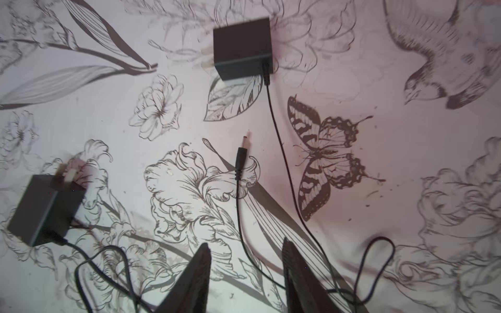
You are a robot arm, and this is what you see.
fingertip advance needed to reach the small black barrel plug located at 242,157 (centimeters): 7.4
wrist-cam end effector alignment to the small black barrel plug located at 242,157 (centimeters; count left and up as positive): 0.2, 1.5
